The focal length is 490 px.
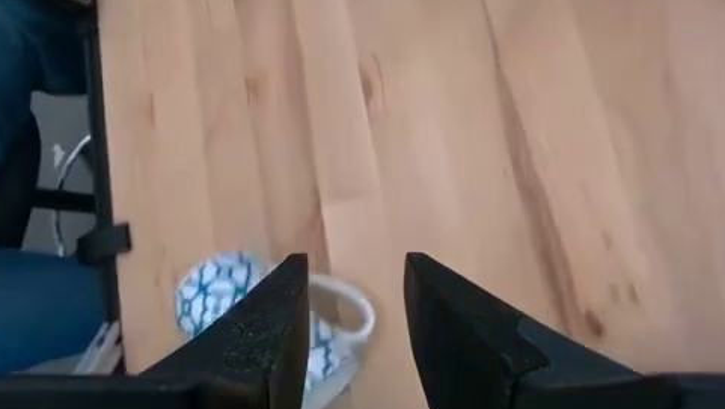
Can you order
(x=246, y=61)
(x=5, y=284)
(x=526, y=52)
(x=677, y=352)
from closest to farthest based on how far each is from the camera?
(x=677, y=352) → (x=526, y=52) → (x=246, y=61) → (x=5, y=284)

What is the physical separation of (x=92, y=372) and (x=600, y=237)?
1.235ft

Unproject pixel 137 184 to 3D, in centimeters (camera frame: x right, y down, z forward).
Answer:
(-19.6, -1.7, 40.9)

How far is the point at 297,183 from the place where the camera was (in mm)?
363

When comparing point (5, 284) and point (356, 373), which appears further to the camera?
point (5, 284)

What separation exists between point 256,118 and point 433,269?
30.7 centimetres

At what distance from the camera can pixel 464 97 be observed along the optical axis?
13.06 inches

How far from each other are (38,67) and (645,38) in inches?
33.16

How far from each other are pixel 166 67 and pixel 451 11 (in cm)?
24.3

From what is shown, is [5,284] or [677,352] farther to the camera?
[5,284]

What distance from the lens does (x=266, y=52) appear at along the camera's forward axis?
38.1cm

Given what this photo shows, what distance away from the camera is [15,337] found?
70.3 centimetres

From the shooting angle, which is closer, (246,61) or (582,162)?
(582,162)

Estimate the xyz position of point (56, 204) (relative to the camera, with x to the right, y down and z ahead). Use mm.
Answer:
(-697, 1, 1050)

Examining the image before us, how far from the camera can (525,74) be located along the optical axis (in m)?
0.32

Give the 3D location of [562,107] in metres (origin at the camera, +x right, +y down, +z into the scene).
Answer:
(0.123, -0.060, 0.313)

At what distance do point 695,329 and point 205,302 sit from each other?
27.5 centimetres

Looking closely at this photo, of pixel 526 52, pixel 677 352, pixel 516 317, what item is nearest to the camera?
pixel 516 317

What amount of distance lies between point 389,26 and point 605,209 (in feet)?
0.61

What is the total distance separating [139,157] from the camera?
41.0 centimetres

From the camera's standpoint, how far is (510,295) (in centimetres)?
31.3

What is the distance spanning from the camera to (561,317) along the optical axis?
0.30 m

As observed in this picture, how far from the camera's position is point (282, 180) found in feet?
1.20
